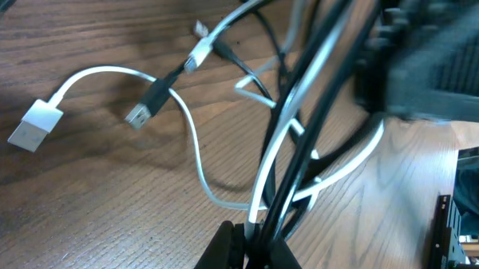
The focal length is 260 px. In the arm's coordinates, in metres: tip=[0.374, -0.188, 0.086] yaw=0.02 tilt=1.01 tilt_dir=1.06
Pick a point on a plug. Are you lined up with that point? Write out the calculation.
Plug: at (40, 120)
Where the gripper would land if it went straight down: (151, 237)
Error right in the picture ~ -0.072 m
Error up in the picture ~ 0.058 m
Picture right, in the arm's axes = (cos(yaw), sin(yaw)) = (cos(0.02), sin(0.02)) = (1.000, 0.020)
Picture up, in the arm's axes = (-sin(yaw), cos(yaw)) = (-0.020, 1.000)
Move = error right * picture right + error up * picture up = -0.072 * (1.000, 0.020) + 0.058 * (-0.020, 1.000) = (-0.073, 0.057) m
New position = tip + move = (0.374, -0.188) + (-0.073, 0.057) = (0.301, -0.131) m
Length of the move = sqrt((-0.073)**2 + 0.057**2) = 0.093 m
Lined up (within 0.02 m)? 0.093 >= 0.02, so no
